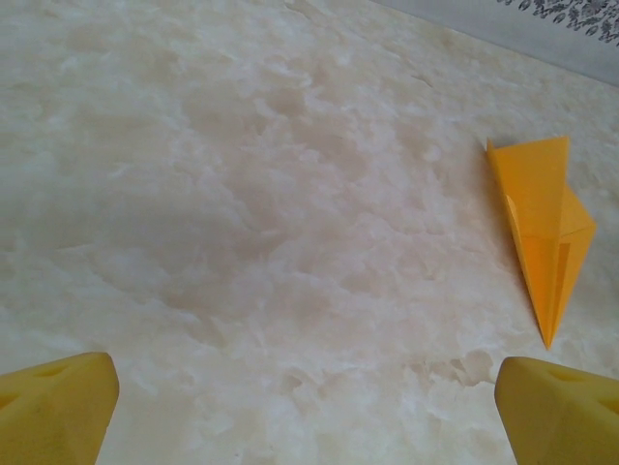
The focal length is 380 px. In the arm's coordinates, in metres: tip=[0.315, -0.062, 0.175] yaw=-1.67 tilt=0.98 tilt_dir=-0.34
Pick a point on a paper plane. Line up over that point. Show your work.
Paper plane: at (553, 228)
Going straight down, the gripper lands at: (216, 410)
Error right in the picture ≈ 0.271 m
Error up in the picture ≈ 0.149 m
Picture right, in the arm's axes = (cos(yaw), sin(yaw)) = (cos(-1.67), sin(-1.67)) = (-0.099, -0.995)
Picture up, in the arm's axes = (-sin(yaw), cos(yaw)) = (0.995, -0.099)
Move = error right · picture right + error up · picture up = 0.271 · (-0.099, -0.995) + 0.149 · (0.995, -0.099) = (0.121, -0.284) m
New position = tip + move = (0.315, -0.062) + (0.121, -0.284) = (0.436, -0.346) m
Length of the move = √(0.121² + (-0.284)²) = 0.309 m
Already lined up (within 0.02 m)? 0.309 ≥ 0.02, so no
